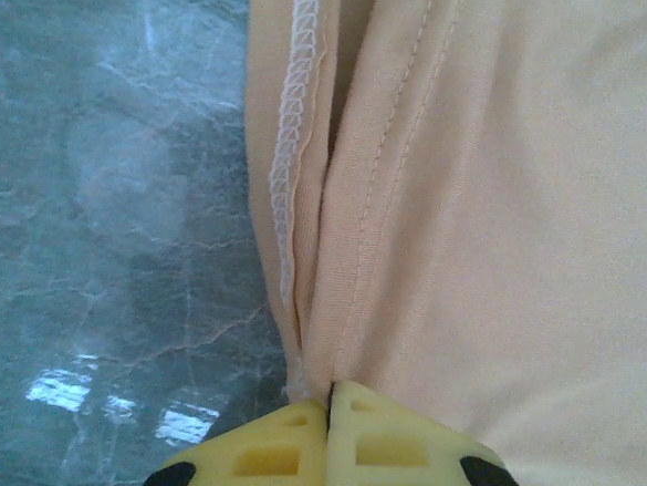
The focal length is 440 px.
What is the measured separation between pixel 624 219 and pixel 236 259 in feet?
0.375

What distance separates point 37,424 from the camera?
4.16 inches

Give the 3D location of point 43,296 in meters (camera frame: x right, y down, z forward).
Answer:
(-0.065, 0.012, 0.101)

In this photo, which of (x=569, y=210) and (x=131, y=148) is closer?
(x=131, y=148)

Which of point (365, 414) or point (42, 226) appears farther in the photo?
point (42, 226)

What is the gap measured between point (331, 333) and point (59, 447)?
0.245 ft

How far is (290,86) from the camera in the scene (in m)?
0.101

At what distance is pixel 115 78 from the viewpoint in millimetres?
95

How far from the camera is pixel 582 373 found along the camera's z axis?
0.136 meters

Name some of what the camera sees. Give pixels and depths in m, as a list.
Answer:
- cloth (319,347): 0.102 m

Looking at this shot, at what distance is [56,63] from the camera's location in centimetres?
9.3

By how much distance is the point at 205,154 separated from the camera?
102 millimetres

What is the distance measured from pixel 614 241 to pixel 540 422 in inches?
2.37

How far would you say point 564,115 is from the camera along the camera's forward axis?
0.389 feet

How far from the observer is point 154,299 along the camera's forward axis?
0.105 metres

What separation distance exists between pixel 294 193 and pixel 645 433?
0.145 meters

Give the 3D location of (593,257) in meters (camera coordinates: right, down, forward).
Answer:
(0.081, 0.004, 0.129)

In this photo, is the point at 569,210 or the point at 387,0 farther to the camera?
the point at 569,210
